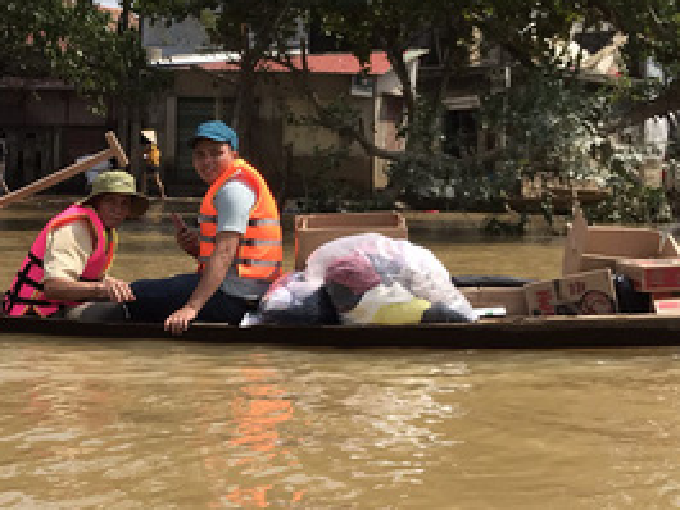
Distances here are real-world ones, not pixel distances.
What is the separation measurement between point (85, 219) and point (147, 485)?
3.00 m

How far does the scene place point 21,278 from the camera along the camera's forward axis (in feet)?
23.2

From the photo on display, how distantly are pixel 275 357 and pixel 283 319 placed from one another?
0.74 feet

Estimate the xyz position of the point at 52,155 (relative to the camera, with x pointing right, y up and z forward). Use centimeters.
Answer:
(-629, 220, 2911)

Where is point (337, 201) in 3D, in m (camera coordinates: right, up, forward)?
(-0.05, 0.82, 20.77)

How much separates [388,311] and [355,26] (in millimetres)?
13145

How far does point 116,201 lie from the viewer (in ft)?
21.5

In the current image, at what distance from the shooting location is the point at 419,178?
17432 mm

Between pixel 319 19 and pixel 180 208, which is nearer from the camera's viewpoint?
pixel 319 19

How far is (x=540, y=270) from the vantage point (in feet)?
43.6

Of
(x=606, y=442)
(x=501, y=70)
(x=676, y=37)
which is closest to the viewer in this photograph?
(x=606, y=442)

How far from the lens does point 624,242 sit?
7.30 meters

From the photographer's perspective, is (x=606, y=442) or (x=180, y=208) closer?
(x=606, y=442)

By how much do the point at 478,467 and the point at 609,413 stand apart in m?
1.14

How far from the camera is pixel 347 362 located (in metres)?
6.47

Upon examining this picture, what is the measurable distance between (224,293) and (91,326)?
0.75m

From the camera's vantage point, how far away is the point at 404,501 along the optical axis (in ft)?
12.9

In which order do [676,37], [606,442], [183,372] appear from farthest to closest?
[676,37], [183,372], [606,442]

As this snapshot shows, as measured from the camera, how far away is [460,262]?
1410 centimetres

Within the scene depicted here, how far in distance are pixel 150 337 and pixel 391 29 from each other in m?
14.0

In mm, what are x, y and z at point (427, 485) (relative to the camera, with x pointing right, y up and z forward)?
(260, -699, 4130)

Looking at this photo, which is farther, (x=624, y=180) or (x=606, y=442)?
(x=624, y=180)

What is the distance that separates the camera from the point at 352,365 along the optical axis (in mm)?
6409
